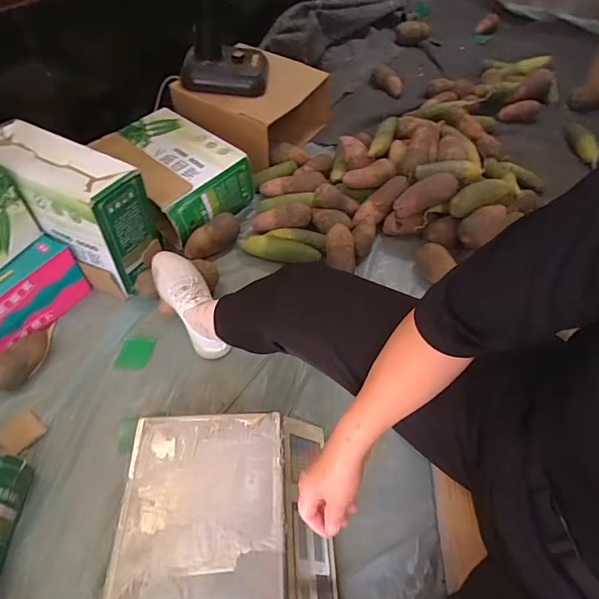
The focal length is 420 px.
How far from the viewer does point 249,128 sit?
118.8 centimetres

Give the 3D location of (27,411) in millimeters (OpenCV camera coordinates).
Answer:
(-508, 208, 790)

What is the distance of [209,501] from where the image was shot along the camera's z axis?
610 mm

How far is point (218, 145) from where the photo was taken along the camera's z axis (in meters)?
1.092

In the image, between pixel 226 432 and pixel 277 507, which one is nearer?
pixel 277 507

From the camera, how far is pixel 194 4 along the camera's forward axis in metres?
1.175

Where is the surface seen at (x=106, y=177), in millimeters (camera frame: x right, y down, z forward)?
(-379, -240, 831)

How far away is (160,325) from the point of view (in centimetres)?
90.1

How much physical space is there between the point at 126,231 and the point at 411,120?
0.953 meters

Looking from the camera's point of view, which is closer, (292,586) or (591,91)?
(292,586)

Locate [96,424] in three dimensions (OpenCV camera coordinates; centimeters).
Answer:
(-37.5, 23.1, 78.1)

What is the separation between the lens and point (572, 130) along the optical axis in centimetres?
143.7

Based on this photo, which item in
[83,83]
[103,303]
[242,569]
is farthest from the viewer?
[83,83]

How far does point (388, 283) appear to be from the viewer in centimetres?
102.3

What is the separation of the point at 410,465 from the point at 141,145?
997 mm

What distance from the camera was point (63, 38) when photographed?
4.084 feet

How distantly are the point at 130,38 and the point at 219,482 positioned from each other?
130.4 cm

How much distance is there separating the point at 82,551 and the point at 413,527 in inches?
20.63

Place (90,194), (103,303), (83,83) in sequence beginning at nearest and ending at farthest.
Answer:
1. (90,194)
2. (103,303)
3. (83,83)

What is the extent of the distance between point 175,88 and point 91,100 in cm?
40.5

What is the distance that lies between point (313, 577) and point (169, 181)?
85.6 cm

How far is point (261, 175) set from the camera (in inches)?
49.13

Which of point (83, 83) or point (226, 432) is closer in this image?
point (226, 432)
